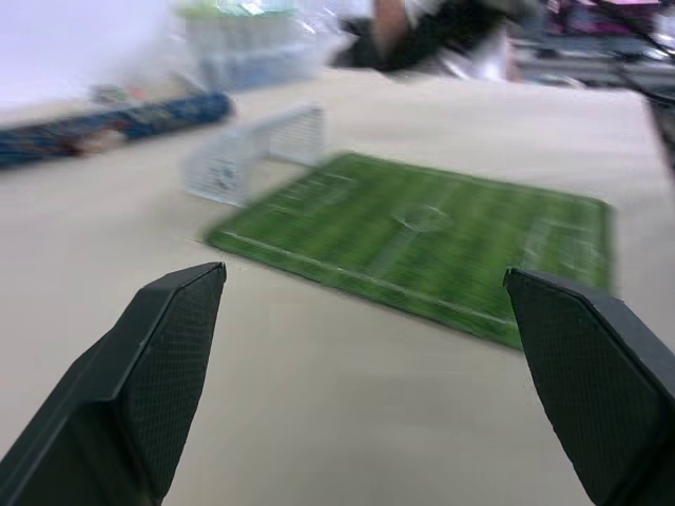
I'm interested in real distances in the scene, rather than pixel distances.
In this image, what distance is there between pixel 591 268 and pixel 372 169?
195 mm

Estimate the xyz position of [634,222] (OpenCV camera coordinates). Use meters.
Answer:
(0.203, -0.022, 0.281)

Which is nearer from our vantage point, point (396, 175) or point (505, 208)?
point (505, 208)

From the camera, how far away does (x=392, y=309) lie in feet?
0.674

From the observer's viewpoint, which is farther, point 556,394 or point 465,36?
point 465,36

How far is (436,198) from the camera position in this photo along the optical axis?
1.030 ft

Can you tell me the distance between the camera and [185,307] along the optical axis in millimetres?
76

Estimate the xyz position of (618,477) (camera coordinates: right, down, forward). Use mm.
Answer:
(43, 34, 63)

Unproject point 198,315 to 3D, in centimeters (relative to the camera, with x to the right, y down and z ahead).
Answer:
(-2.8, 1.2, 8.3)

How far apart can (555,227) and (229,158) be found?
8.96 inches

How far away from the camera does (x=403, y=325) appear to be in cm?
19.6

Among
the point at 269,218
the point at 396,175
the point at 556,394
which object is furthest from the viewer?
the point at 396,175

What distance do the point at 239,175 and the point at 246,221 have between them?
3.6cm

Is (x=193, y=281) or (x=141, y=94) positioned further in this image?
(x=141, y=94)

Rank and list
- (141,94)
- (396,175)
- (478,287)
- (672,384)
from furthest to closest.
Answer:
(141,94) > (396,175) > (478,287) > (672,384)

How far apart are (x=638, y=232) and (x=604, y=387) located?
25.9cm

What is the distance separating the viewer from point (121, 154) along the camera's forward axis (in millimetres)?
414

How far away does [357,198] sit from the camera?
316 millimetres

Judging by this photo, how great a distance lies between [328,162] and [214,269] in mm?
306

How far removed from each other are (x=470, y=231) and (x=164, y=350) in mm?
235

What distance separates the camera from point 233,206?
12.11 inches

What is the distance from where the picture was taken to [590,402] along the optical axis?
0.069 meters

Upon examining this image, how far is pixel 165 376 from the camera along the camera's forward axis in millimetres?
67
